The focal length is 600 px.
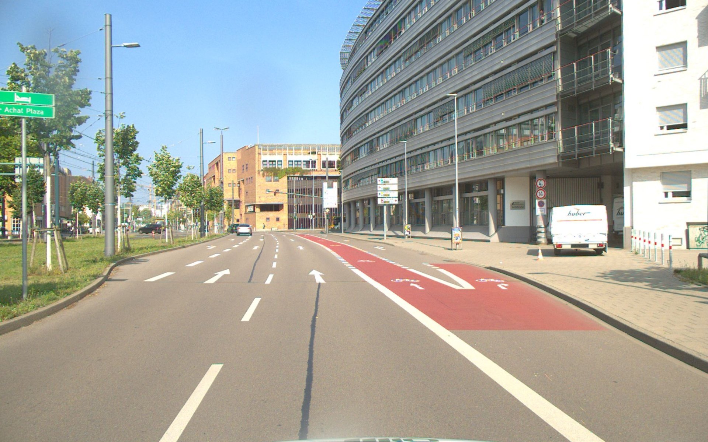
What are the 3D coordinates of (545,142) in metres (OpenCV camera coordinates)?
(10.73, -4.15, 34.48)

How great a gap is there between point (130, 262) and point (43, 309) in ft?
46.4

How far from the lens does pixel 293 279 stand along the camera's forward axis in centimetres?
1712

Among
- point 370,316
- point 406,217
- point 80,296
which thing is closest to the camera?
point 370,316

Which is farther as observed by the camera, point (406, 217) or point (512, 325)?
point (406, 217)

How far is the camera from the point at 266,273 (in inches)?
753

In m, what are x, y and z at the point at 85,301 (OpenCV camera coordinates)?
(-5.38, 1.57, 11.67)

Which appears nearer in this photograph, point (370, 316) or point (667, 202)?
point (370, 316)

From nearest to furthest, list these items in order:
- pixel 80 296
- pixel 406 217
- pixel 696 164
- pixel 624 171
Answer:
pixel 80 296 < pixel 696 164 < pixel 624 171 < pixel 406 217

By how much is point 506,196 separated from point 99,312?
34632 millimetres

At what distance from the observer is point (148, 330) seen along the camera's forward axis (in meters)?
8.32

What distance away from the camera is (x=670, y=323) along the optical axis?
858 centimetres

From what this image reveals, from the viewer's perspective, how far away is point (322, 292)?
13501 mm

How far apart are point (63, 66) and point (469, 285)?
12.1 metres

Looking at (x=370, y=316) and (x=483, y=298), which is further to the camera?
(x=483, y=298)

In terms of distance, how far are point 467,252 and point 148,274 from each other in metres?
18.0

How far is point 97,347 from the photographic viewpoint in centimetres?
734

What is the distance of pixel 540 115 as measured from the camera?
115 ft

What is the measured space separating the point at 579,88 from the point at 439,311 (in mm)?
25895

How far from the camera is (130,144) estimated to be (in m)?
27.8

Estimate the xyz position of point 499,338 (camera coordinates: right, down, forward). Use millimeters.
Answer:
(1914, 1582, 8134)

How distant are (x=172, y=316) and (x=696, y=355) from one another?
25.3 feet

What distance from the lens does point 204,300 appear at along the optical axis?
1193 cm
